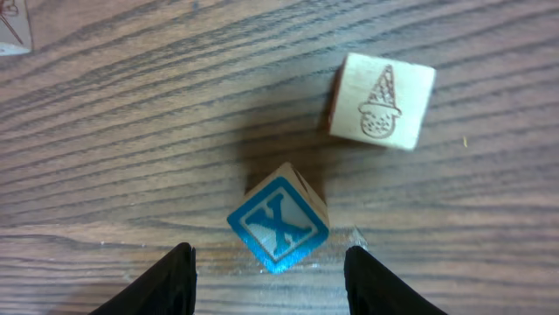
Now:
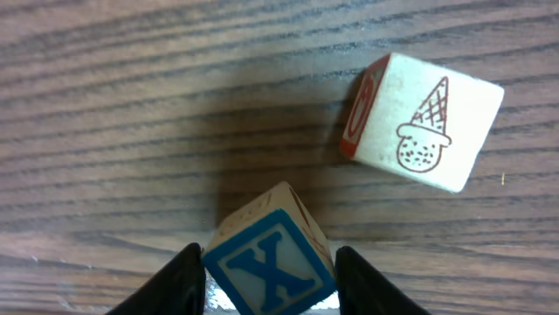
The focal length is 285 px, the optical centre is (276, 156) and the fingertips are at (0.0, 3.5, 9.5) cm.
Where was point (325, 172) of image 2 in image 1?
[319, 152]
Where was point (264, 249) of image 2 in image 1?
[271, 207]
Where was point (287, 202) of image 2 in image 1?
[287, 172]
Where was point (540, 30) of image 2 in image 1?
[477, 18]
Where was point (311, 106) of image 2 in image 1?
[301, 100]
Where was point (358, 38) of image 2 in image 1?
[332, 42]
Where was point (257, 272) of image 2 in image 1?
[268, 225]
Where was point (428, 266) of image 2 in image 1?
[413, 221]
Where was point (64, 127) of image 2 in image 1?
[116, 137]
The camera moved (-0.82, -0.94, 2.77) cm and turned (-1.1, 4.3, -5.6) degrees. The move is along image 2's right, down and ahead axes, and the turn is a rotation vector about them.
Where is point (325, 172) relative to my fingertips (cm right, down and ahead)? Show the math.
Match in image 1: (319, 152)
Lens distortion: small
With the camera's turn undone = (319, 152) rotated by (1.1, -4.3, 5.6) degrees = (298, 150)
Parallax in x = 298 - 325 = -27 px
Pixels from centre = 298 - 276 = 22 px
Depth = (focal length · move right - pixels from centre · move ahead) / parallax = (285 · (-0.82) - 22 · 2.77) / (-27) = (-233.7 - 60.94) / (-27) = -294.64 / (-27) = 10.9 cm
Right of the camera = (x - centre x) · depth / focal length = (325 - 276) · 10.9 / 285 = 1.9 cm
Down from the camera = (y - centre y) · depth / focal length = (172 - 156) · 10.9 / 285 = 0.6 cm
From the fingertips = (right, down, depth) - fingertips = (1.9, 0.6, 10.9) - (0.0, 3.5, 9.5) = (1.9, -2.9, 1.4) cm
Would the fingertips close on that exact spot? no
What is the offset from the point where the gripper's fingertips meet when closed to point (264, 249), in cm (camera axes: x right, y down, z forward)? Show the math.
Match in image 1: (271, 207)
Lens distortion: small
With the camera's turn undone = (271, 207) rotated by (1.1, -4.3, 5.6) degrees = (245, 200)
Parallax in y = 200 - 249 = -49 px
Pixels from centre = 200 - 156 = 44 px
Depth = (focal length · move down - pixels from centre · move ahead) / parallax = (285 · (-0.94) - 44 · 2.77) / (-49) = (-267.9 - 121.88) / (-49) = -389.78 / (-49) = 8.0 cm
Right of the camera = (x - centre x) · depth / focal length = (264 - 276) · 8.0 / 285 = -0.3 cm
Down from the camera = (y - centre y) · depth / focal length = (249 - 156) · 8.0 / 285 = 2.6 cm
From the fingertips = (right, down, depth) - fingertips = (-0.3, 2.6, 8.0) - (0.0, 3.5, 9.5) = (-0.3, -0.9, -1.5) cm
Would the fingertips close on that exact spot? maybe
